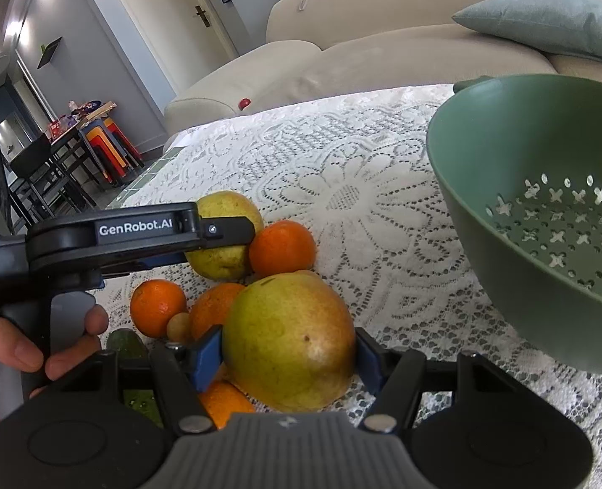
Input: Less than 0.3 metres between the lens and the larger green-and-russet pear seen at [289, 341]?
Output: Yes
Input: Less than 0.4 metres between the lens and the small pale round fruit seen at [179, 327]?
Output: Yes
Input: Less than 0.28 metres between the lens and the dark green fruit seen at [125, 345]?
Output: Yes
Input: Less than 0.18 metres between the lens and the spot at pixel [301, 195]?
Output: No
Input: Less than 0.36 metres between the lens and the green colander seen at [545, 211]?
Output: Yes
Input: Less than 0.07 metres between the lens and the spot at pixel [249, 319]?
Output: No
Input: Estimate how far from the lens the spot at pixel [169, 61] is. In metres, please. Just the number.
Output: 2.107
